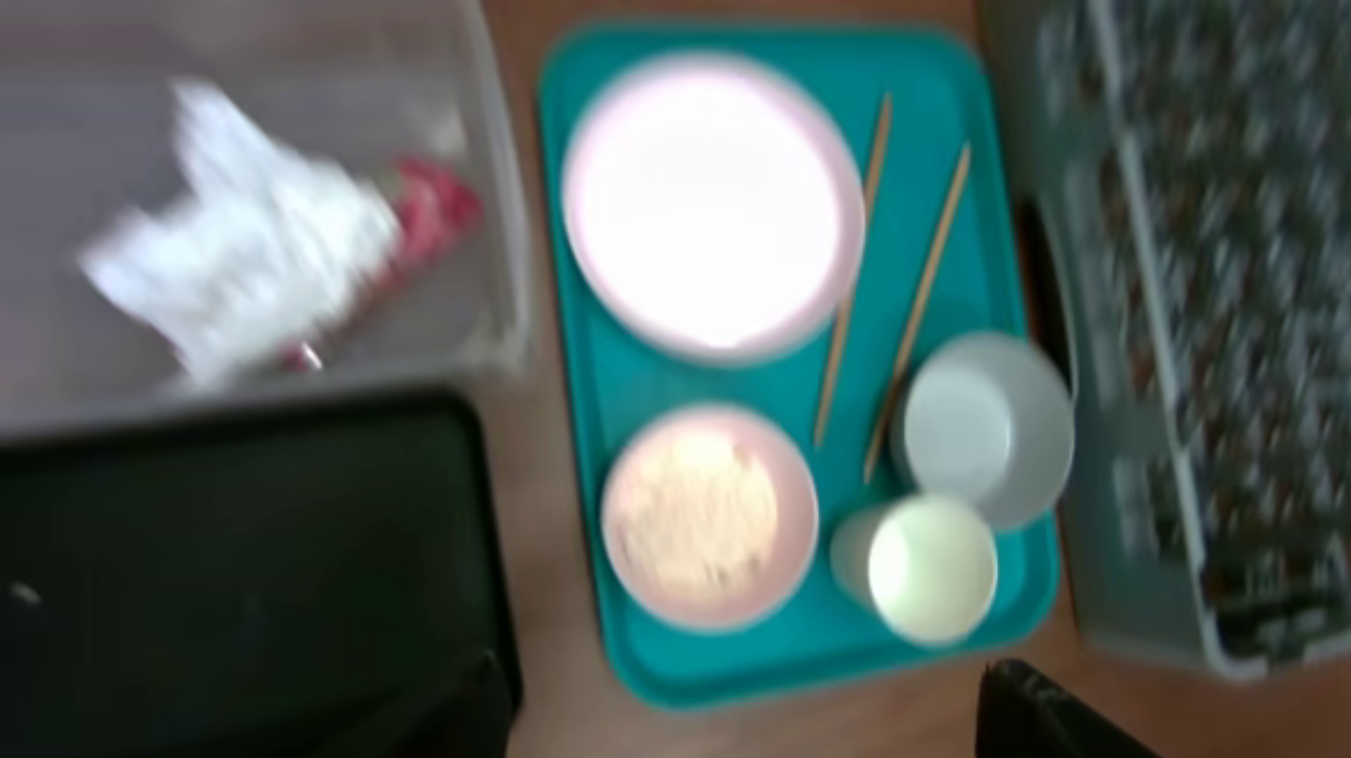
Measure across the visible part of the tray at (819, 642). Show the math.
Real size ≈ 30.3 cm
Opposite edges: (569, 379), (1022, 313)
Size in pixels = sqrt((1022 - 569)^2 + (379 - 313)^2) = 458 px
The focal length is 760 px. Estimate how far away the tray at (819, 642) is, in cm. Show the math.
Depth = focal length * real size / size in pixels = 760 * 30.3 / 458 = 50.3 cm
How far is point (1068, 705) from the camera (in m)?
0.077
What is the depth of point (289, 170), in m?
0.376
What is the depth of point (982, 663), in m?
0.505
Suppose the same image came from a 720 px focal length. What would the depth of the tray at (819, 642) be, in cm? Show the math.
Depth = focal length * real size / size in pixels = 720 * 30.3 / 458 = 47.6 cm
